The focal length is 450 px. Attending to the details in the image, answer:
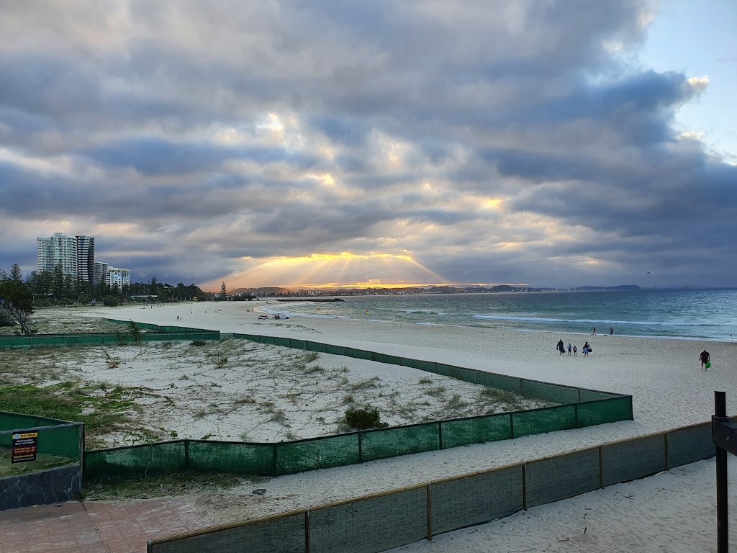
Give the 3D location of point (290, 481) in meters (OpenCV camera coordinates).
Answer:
(-2.18, 5.72, 12.70)

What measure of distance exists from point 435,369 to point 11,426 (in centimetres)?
2041

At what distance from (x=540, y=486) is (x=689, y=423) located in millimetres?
12430

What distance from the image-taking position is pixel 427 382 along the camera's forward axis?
25750mm

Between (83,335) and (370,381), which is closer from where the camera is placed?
(370,381)

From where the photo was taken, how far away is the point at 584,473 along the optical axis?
1119 centimetres

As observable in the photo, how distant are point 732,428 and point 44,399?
2654cm

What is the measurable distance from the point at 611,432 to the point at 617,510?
722 cm

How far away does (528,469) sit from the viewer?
34.1ft

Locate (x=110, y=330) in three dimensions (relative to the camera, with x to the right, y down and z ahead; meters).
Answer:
(-32.98, 6.95, 58.06)

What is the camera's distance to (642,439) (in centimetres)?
1223

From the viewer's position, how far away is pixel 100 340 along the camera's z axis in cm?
4466

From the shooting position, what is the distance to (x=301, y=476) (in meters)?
13.0

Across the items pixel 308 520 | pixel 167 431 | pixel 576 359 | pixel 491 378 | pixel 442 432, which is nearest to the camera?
pixel 308 520

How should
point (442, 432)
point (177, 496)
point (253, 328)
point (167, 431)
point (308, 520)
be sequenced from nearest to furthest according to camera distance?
1. point (308, 520)
2. point (177, 496)
3. point (442, 432)
4. point (167, 431)
5. point (253, 328)

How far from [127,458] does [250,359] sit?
23340 millimetres

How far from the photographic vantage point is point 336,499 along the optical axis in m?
11.4

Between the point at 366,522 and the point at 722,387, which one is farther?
the point at 722,387

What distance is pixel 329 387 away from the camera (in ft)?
86.3

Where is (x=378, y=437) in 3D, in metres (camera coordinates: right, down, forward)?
(0.30, 5.03, 14.20)

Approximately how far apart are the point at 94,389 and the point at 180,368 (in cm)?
758

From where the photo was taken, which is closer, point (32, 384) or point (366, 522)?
point (366, 522)

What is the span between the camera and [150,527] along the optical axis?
9.77 m
